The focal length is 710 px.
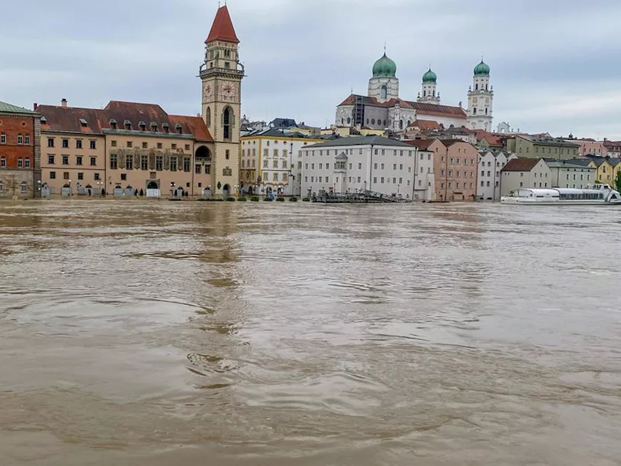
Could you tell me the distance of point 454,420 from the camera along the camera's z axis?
24.2 ft

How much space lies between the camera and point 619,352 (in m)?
10.6

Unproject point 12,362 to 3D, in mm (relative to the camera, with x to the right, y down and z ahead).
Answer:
(-3810, 1656, 8811)

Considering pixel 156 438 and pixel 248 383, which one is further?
pixel 248 383

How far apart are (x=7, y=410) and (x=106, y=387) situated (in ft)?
3.92

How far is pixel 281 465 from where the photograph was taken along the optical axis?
6.10 metres

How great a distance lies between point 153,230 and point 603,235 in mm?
22683

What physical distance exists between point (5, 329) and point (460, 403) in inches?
271

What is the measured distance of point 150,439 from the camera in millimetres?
6516

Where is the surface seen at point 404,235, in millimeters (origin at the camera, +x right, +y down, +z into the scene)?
(4421, 100, 33936)

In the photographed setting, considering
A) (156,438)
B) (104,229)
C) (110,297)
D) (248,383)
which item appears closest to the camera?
(156,438)

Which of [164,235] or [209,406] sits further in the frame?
[164,235]

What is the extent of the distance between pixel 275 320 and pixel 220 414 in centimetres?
486

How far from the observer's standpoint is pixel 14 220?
38.1 meters

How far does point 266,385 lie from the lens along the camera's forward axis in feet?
27.2

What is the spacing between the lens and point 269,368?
8.99 meters

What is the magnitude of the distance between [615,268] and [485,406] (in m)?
15.4

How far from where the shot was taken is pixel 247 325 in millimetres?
11527

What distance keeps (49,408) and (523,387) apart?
5450 mm

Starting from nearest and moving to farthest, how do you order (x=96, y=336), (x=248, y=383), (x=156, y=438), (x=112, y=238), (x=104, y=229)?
(x=156, y=438), (x=248, y=383), (x=96, y=336), (x=112, y=238), (x=104, y=229)

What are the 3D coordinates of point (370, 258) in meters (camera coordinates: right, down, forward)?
(1.90, 0.80, 22.66)

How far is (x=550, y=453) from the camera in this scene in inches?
261

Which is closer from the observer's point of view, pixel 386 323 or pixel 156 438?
pixel 156 438
